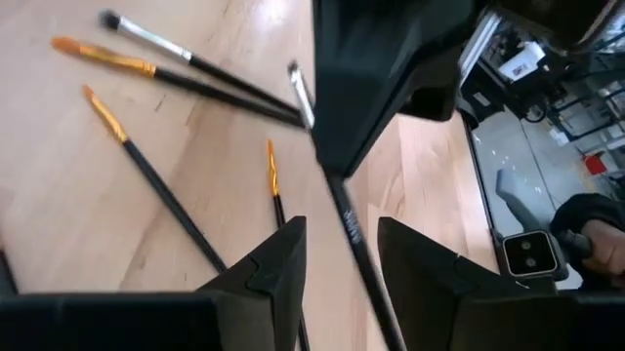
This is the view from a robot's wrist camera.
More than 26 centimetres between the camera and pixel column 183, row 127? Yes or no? No
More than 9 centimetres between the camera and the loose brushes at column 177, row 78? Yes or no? Yes
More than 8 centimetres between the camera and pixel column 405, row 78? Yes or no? Yes
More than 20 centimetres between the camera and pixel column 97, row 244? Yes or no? No
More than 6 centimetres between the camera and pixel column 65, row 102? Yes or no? Yes
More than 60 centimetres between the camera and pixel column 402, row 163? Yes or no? No
